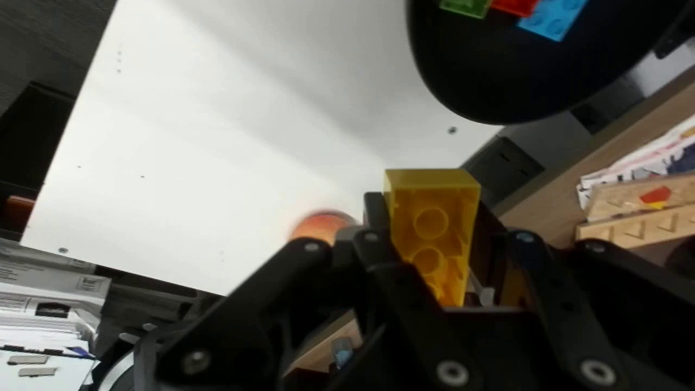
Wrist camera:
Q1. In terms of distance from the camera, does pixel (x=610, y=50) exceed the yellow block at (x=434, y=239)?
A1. Yes.

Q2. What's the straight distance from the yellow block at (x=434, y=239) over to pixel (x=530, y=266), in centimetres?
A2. Approximately 4.3 cm.

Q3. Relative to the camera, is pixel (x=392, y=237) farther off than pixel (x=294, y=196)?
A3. No.

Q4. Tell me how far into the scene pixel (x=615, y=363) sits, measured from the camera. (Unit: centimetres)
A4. Approximately 6.9 cm.

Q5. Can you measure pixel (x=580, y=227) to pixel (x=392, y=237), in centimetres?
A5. Approximately 50.0 cm.

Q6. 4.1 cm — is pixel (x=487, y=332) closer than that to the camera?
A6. No.

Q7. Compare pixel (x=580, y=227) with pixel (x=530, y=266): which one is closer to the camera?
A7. Pixel (x=530, y=266).

